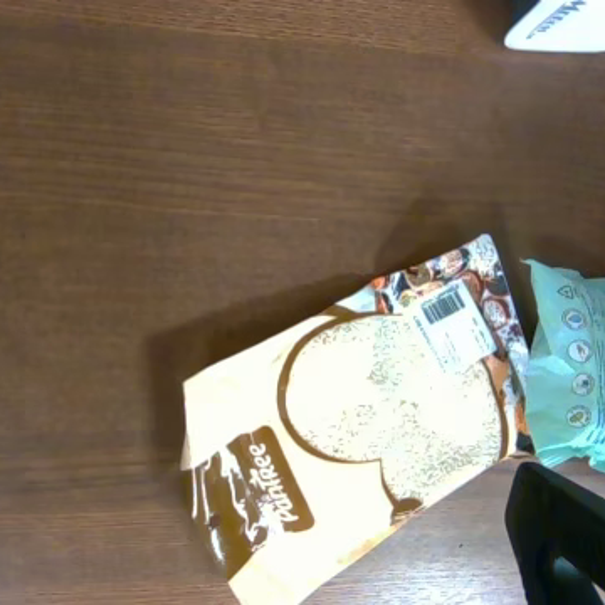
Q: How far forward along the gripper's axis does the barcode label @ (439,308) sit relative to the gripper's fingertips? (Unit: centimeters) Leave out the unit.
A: 22.7
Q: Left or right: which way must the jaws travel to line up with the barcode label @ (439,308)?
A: right
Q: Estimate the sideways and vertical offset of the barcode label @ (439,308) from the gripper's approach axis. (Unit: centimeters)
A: right 12.0 / down 7.7
